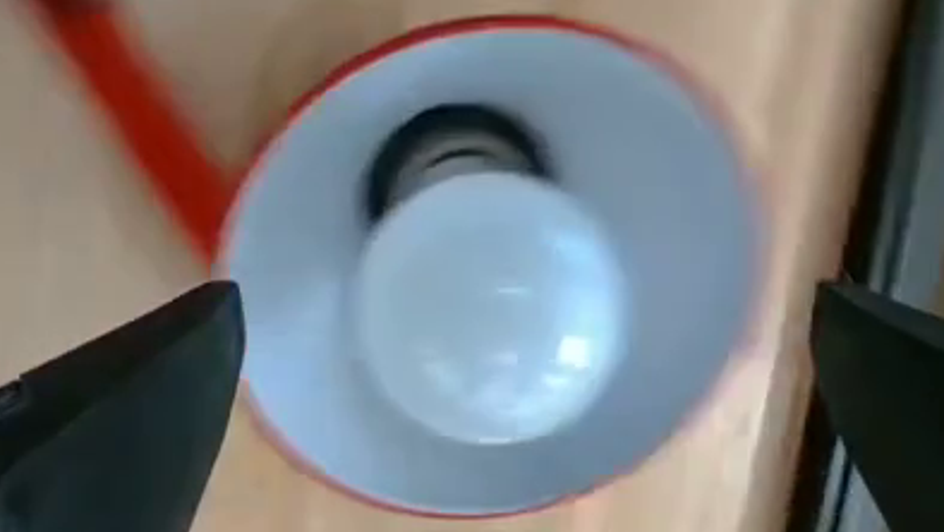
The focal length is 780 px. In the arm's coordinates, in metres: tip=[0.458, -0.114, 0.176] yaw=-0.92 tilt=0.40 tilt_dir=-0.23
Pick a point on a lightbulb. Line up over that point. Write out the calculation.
Lightbulb: pixel (485, 305)
Going straight down, the gripper lands at: (434, 248)
Offset right in the picture ≈ 0.010 m
Offset up in the picture ≈ -0.011 m
Picture right, in the arm's axes = (cos(yaw), sin(yaw)) = (cos(-0.92), sin(-0.92)) = (0.606, -0.796)
Picture up, in the arm's axes = (-sin(yaw), cos(yaw)) = (0.796, 0.606)
Move = offset right × picture right + offset up × picture up = 0.010 × (0.606, -0.796) + (-0.011) × (0.796, 0.606) = (-0.003, -0.015) m
Target = tip + move = (0.458, -0.114) + (-0.003, -0.015) = (0.455, -0.129) m
Distance to move = √((-0.003)² + (-0.015)²) = 0.015 m
Already lined up (within 0.02 m)? 0.015 < 0.02, so yes
